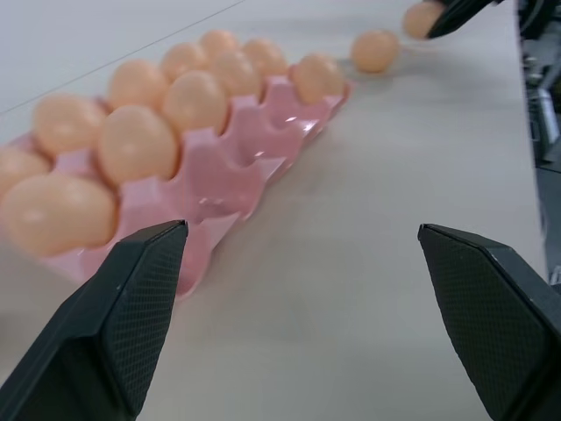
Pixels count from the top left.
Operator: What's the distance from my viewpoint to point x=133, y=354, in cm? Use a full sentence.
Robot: Seen from the camera, point x=133, y=354 lies at a depth of 6.6 centimetres.
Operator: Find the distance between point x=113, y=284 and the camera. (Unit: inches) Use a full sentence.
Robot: Point x=113, y=284 sits 2.5 inches from the camera.
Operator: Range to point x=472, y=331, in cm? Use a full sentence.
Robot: Measured from the camera, point x=472, y=331 is 7.7 centimetres away.
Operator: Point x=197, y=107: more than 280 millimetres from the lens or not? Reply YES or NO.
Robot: NO
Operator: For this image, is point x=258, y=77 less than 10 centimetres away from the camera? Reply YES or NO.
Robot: NO
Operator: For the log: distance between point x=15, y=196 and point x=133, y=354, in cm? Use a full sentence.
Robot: Between point x=15, y=196 and point x=133, y=354, the distance is 10.4 centimetres.
